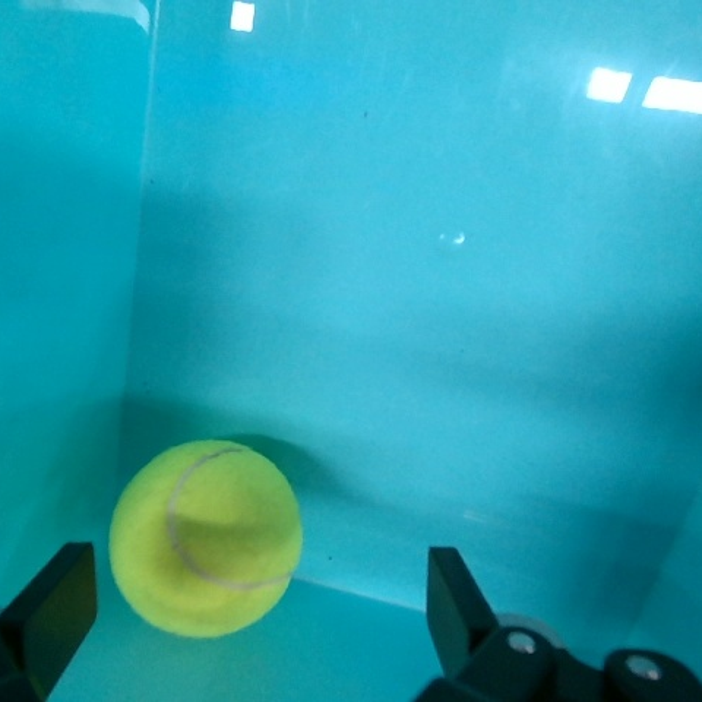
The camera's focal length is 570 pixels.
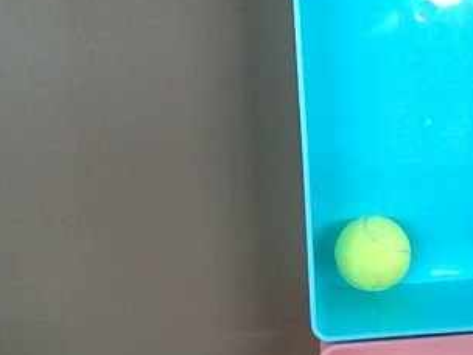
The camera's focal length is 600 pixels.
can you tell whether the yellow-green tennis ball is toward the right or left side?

right

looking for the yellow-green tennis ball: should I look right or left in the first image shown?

left

